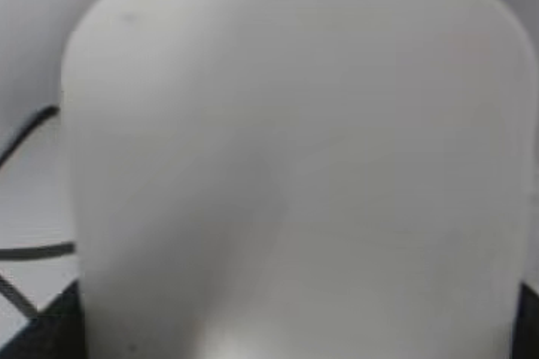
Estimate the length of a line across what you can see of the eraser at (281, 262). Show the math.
Physical span: about 6.2 cm
Edges: (79, 262), (523, 262)
Span in pixels = 523 - 79 = 444 px
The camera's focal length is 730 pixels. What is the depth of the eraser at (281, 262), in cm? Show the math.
Distance from the camera = focal length * physical span / span in pixels = 730 * 6.2 / 444 = 10.2 cm
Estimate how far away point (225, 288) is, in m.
0.102
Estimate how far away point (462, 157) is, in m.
0.098
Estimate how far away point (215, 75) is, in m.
0.096
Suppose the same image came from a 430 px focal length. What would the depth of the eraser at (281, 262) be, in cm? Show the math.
Distance from the camera = focal length * physical span / span in pixels = 430 * 6.2 / 444 = 6.0 cm
